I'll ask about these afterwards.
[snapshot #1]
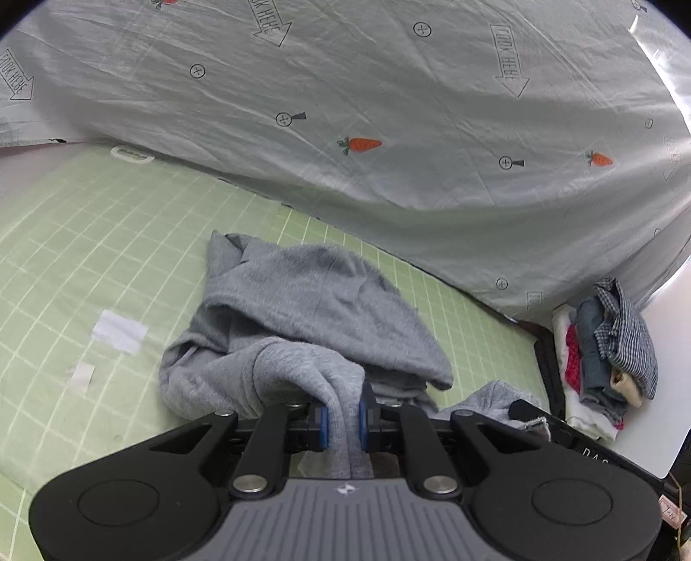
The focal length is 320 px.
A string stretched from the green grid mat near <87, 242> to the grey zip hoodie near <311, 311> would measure 30.9cm.
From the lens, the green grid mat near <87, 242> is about 30.4cm away.
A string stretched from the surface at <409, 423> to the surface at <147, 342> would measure 28.8cm.
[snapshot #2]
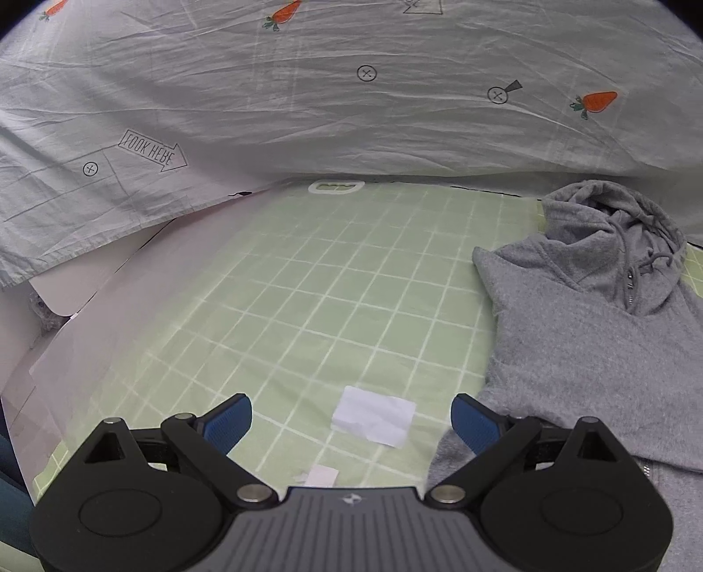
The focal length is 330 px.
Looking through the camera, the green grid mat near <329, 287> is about 34.8cm away.
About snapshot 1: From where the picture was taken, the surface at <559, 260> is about 62.4cm away.
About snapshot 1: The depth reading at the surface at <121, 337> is 26.4cm.
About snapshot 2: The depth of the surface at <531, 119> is 33.5cm.
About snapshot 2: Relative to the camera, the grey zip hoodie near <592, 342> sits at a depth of 22.3cm.
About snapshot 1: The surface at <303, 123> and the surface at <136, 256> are 35.4cm apart.
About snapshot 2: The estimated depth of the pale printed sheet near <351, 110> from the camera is 43.0cm.
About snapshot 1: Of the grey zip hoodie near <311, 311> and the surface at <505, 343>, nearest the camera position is the grey zip hoodie near <311, 311>.
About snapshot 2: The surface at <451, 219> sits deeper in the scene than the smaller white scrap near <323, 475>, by 18.8cm.
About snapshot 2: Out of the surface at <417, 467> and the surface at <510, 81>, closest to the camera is the surface at <417, 467>.
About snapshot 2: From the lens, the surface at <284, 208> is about 50.3cm away.
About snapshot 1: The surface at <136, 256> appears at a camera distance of 33.5cm.
